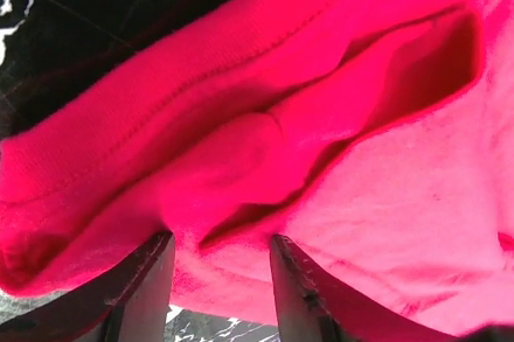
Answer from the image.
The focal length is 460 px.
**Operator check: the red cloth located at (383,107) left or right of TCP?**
Right.

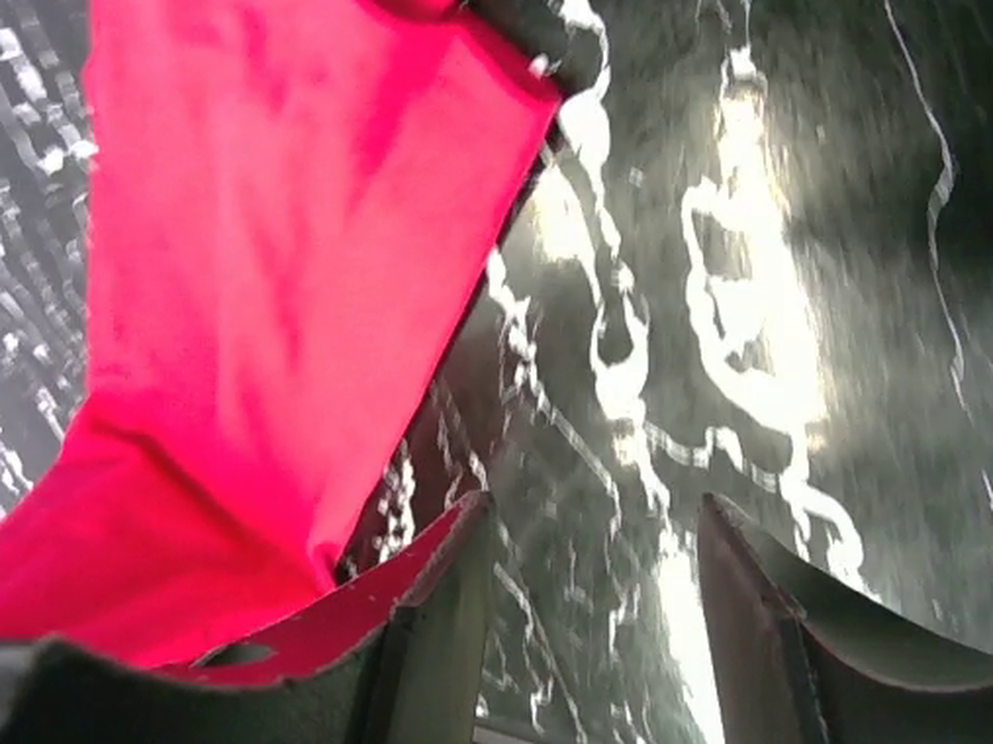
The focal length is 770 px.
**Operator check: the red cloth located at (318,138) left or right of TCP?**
Left.

